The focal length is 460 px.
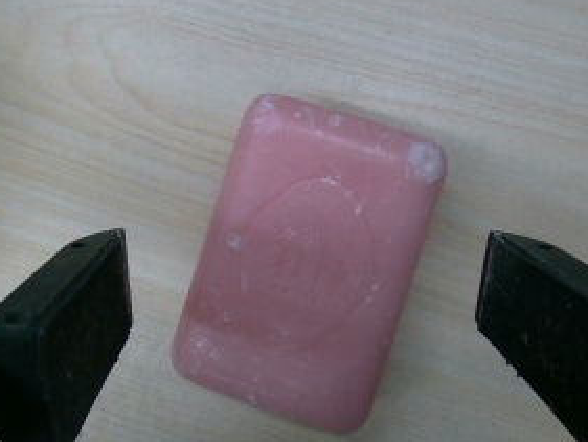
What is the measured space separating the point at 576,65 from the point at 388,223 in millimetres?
81

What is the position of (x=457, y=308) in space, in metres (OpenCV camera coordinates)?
(0.048, 0.026, 0.137)

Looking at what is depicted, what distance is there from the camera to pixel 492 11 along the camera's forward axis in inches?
5.46

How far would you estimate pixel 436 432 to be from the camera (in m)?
0.14

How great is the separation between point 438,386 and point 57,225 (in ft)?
0.42

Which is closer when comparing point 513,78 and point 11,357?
point 11,357

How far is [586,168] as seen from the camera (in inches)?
5.41

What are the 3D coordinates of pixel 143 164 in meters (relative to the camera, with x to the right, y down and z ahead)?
(-0.047, -0.018, 0.140)

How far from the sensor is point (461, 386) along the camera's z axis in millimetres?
137

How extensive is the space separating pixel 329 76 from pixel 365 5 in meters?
0.02

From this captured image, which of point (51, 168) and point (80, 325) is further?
point (51, 168)

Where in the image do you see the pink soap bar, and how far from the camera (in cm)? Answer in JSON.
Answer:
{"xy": [308, 260], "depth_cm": 11.0}

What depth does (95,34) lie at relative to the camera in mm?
142

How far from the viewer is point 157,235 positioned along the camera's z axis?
140 mm

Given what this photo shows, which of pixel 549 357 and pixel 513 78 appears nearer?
pixel 549 357

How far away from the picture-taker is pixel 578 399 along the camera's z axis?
0.244 ft

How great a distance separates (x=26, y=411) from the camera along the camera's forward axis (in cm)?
6.3

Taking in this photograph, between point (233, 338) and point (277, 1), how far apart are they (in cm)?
10.2
